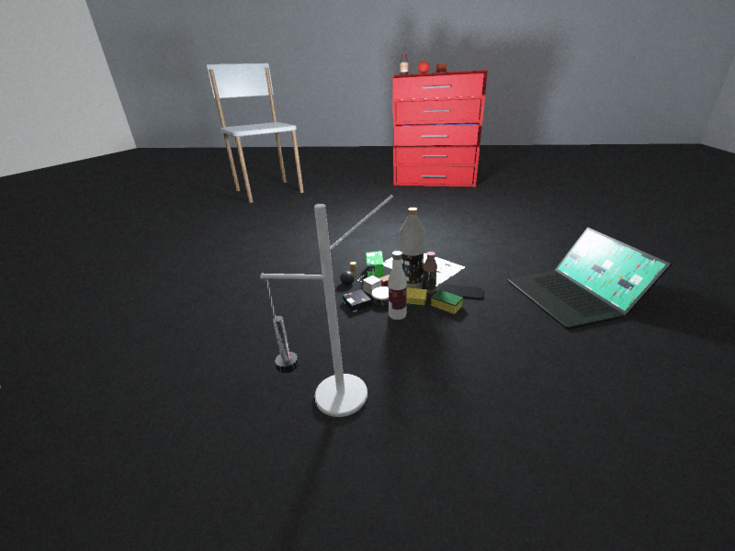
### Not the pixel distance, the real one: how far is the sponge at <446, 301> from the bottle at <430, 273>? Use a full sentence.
The real-world distance between the sponge at <446, 301> and the bottle at <430, 273> is approximately 0.13 metres.

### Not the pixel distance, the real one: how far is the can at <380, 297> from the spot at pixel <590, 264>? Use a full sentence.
The real-world distance between the can at <380, 297> and the spot at pixel <590, 264> is approximately 0.77 metres.

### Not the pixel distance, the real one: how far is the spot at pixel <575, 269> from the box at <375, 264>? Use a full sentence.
The real-world distance between the spot at pixel <575, 269> and the box at <375, 264> is approximately 0.75 metres.

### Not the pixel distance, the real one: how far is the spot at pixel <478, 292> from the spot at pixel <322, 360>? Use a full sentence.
The real-world distance between the spot at pixel <478, 292> and the spot at pixel <322, 360> is approximately 0.62 metres.

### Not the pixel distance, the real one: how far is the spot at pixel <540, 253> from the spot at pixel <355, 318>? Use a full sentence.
The real-world distance between the spot at pixel <540, 253> and the spot at pixel <355, 318> is approximately 0.92 metres.

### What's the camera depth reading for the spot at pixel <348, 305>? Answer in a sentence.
The camera's distance to the spot at pixel <348, 305> comes out to 1.23 metres.

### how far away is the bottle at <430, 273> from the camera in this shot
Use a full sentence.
From where the picture was taken, the bottle at <430, 273> is about 1.26 metres away.

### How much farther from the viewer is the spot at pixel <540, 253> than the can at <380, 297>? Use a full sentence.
Along the optical axis, the spot at pixel <540, 253> is offset behind the can at <380, 297> by 0.32 metres.

